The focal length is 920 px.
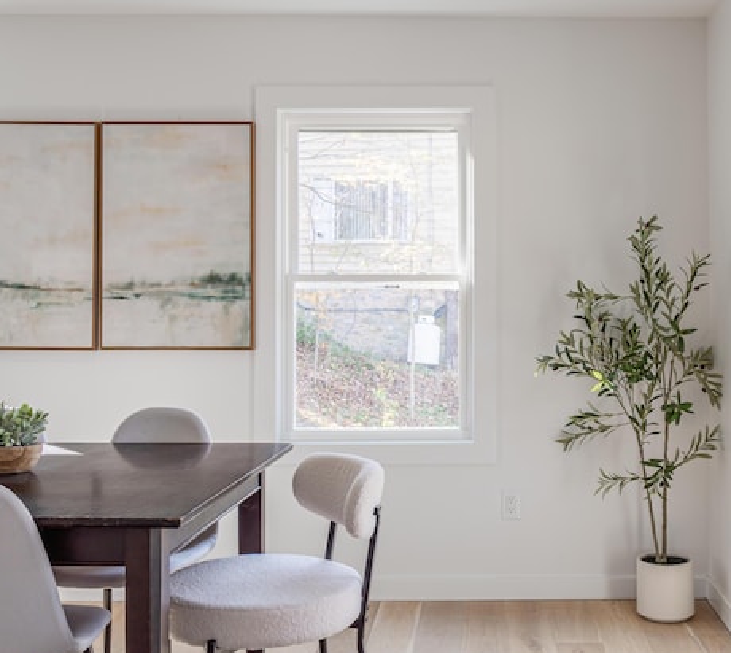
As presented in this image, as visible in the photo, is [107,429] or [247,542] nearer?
[247,542]

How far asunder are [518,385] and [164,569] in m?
2.42

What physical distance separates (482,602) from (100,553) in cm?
245

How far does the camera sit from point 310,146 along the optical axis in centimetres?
409

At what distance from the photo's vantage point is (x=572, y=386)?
3.94m

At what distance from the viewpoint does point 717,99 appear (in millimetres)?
3817

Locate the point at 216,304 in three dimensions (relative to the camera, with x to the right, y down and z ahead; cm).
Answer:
(-63, -9, 391)

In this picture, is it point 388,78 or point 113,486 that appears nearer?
point 113,486

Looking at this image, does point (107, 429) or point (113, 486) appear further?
point (107, 429)

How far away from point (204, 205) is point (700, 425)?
230cm

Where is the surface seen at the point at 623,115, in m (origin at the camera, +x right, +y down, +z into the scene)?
(1.10, -0.90, 3.99)

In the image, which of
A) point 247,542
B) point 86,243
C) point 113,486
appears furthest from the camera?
point 86,243

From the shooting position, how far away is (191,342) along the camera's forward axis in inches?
154

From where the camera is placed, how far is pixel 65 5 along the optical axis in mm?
3843

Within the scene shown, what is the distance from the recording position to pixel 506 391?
3.95 m

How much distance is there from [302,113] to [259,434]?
140 centimetres

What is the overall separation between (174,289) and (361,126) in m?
1.08

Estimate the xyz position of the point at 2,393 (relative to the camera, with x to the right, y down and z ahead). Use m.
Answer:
(-1.57, 0.29, 3.93)

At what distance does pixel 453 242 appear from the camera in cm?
407

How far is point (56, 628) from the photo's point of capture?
174 centimetres

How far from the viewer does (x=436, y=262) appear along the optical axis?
407cm

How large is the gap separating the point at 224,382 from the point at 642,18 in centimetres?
236

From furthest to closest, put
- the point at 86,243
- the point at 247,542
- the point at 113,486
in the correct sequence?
the point at 86,243 → the point at 247,542 → the point at 113,486
